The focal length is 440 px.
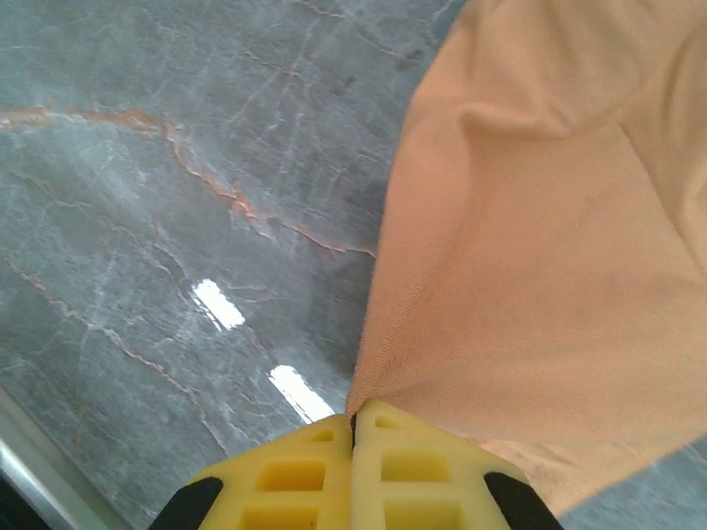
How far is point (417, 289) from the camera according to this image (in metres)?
0.137

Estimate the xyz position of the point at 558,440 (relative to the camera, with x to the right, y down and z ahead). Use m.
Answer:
(0.068, 0.056, 0.138)

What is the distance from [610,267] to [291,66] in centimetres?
12.5

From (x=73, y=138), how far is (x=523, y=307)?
0.170m

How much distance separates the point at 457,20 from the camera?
0.463ft

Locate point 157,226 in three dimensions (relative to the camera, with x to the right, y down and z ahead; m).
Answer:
(-0.070, -0.014, 0.160)

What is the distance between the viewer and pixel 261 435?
0.166 m

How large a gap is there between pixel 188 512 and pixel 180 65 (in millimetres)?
146

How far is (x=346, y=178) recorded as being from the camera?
0.152 m

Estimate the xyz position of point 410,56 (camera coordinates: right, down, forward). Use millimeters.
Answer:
(21, -71, 146)

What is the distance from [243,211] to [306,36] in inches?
2.51

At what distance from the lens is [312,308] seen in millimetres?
159

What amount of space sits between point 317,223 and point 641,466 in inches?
5.65

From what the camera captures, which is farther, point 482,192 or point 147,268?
point 147,268

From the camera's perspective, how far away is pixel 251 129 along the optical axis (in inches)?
6.01

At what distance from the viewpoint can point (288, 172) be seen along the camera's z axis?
0.504 ft

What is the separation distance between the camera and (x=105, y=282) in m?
0.164

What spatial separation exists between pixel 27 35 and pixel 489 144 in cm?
16.7

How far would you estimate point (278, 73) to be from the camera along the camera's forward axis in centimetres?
15.0

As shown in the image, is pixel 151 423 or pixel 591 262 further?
pixel 151 423

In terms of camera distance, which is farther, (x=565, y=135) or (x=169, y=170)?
(x=169, y=170)
